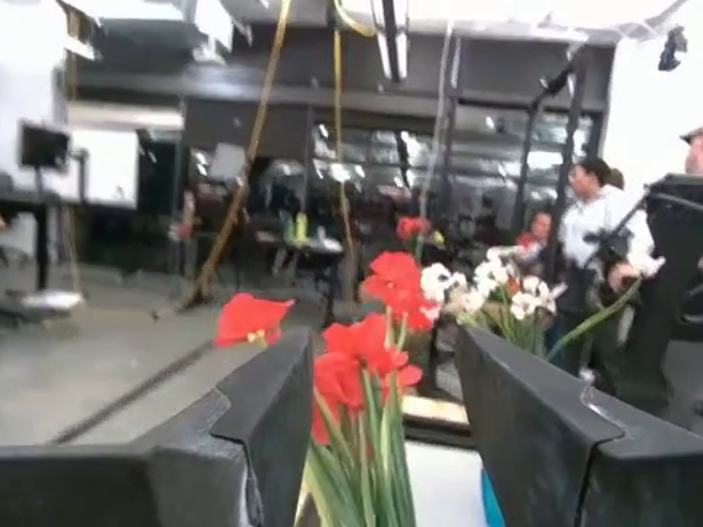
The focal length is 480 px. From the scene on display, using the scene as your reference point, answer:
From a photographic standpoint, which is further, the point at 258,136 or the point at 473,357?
the point at 258,136

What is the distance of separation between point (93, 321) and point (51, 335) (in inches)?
16.66

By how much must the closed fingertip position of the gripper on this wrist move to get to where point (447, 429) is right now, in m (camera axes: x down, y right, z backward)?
(0.228, 0.135, -0.596)

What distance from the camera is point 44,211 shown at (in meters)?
3.590

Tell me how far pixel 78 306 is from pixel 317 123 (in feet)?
8.991

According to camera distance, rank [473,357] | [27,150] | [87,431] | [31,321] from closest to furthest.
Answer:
1. [473,357]
2. [87,431]
3. [27,150]
4. [31,321]

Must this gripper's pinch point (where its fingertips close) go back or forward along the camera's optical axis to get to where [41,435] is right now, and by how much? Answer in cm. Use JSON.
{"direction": "forward", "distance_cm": 200.2}

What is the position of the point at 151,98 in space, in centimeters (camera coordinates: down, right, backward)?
(-171.1, -207.7, -488.3)

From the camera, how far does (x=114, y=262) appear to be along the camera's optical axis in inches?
195.85

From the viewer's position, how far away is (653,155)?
432.0 centimetres

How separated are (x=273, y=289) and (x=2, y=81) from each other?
302.5cm

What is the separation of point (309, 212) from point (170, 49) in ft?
7.435

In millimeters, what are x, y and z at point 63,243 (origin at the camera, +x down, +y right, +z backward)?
(-195, -2834, -4593)

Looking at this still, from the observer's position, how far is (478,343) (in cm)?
9.5

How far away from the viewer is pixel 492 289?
48.4 cm

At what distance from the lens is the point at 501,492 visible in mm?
84

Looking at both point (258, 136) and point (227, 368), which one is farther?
point (258, 136)

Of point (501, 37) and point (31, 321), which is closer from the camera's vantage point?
point (31, 321)

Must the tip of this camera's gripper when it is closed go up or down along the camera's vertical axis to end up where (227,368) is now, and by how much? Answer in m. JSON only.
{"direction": "down", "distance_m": 0.688}

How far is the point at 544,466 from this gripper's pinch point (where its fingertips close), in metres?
0.046

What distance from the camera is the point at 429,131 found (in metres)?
4.673

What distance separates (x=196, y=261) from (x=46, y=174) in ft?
4.920

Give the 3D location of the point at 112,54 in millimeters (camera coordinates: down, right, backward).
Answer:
(-2175, -2496, -4882)

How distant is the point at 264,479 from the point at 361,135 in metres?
4.812

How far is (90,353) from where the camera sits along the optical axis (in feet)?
10.281

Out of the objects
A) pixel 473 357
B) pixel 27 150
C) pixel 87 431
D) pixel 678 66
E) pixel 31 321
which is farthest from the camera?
pixel 678 66

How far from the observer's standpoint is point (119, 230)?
4.958 m
